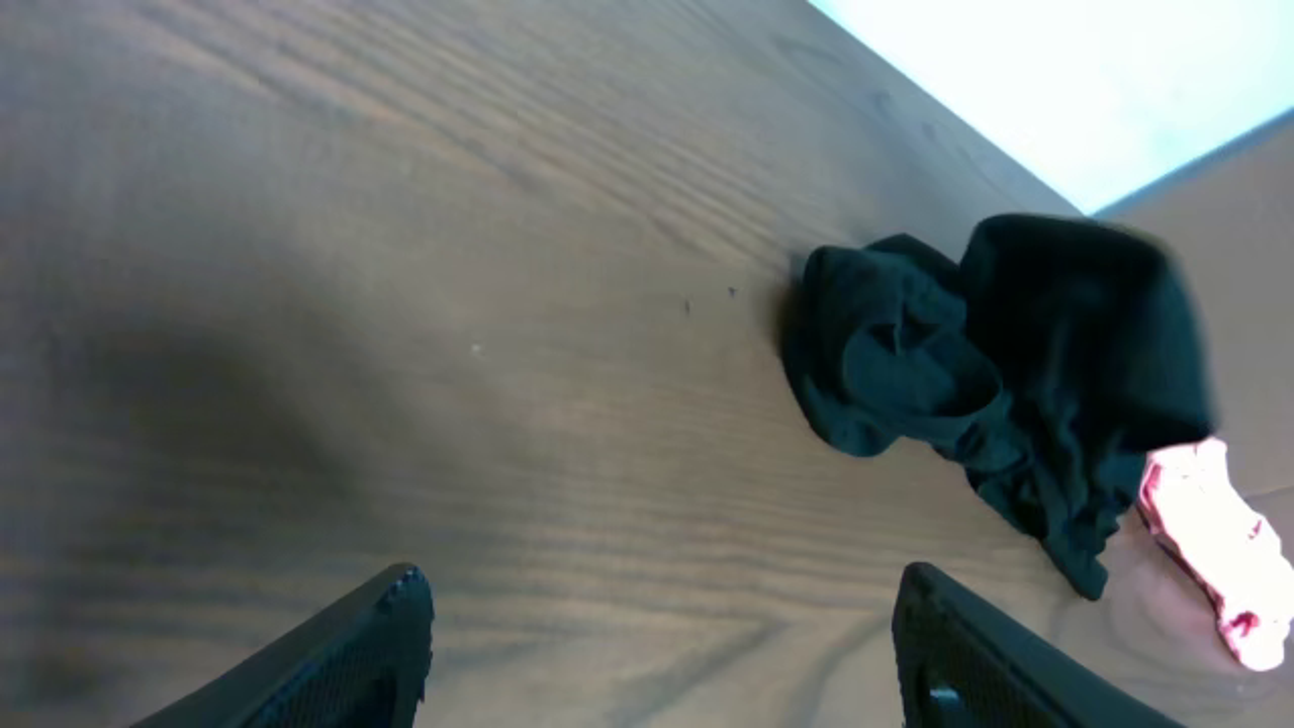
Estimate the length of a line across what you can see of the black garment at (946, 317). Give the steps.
True size ≈ 22.4 cm
Edges: (828, 247), (1161, 446)
Size in the image = √((1161 - 828)² + (446 - 247)²) = 388 px
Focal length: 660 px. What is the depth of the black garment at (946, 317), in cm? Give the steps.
Distance = focal length · true size / size in the image = 660 · 22.4 / 388 = 38.1 cm
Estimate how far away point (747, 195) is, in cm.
39.5
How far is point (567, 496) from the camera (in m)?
0.235
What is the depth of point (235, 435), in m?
0.178
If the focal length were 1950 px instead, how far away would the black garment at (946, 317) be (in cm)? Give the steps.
Distance = focal length · true size / size in the image = 1950 · 22.4 / 388 = 112.6 cm
